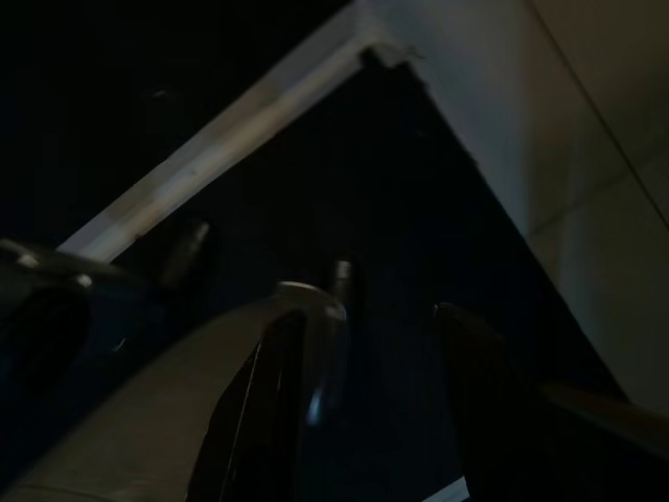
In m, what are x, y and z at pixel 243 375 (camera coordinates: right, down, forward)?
(-0.017, 0.025, 0.081)

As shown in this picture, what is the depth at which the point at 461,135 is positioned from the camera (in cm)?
61.1

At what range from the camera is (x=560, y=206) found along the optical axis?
24.29 inches

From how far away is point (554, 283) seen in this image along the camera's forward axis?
62.7 cm

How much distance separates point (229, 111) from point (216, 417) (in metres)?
0.620

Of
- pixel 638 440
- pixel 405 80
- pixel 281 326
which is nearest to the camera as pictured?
pixel 281 326

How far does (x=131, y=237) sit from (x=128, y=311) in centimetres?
19.6

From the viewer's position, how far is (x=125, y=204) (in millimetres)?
662

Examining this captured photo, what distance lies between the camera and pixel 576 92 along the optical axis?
23.67 inches

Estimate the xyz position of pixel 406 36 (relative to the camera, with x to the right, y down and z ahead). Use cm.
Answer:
(10.2, -29.9, 59.4)

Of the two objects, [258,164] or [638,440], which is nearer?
[638,440]

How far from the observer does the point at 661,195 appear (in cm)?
60.8

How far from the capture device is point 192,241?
642mm

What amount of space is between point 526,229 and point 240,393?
2.057 ft

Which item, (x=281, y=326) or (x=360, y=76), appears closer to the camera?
(x=281, y=326)

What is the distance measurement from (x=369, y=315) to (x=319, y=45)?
0.406 metres

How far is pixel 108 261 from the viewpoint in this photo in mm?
677

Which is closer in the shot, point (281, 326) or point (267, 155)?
point (281, 326)

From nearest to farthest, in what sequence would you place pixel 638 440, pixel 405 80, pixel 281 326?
1. pixel 281 326
2. pixel 638 440
3. pixel 405 80

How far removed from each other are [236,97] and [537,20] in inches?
17.59

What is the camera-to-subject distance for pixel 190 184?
2.133 ft

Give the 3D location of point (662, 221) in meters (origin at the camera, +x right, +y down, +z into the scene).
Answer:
(0.480, -0.037, 0.611)

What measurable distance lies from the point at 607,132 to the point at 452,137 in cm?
22.5
